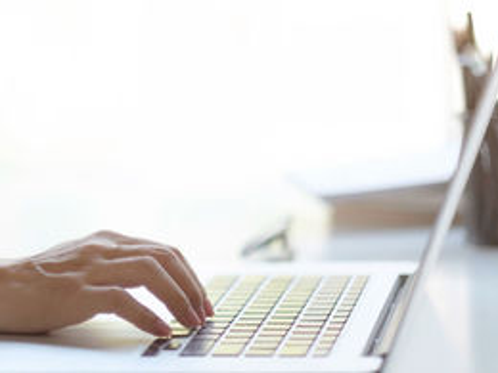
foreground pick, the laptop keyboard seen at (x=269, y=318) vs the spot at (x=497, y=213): The laptop keyboard seen at (x=269, y=318)
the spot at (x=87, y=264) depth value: 1.29m
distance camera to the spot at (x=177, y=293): 1.24m
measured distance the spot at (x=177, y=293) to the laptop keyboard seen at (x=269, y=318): 0.07m
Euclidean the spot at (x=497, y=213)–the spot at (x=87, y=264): 0.60m
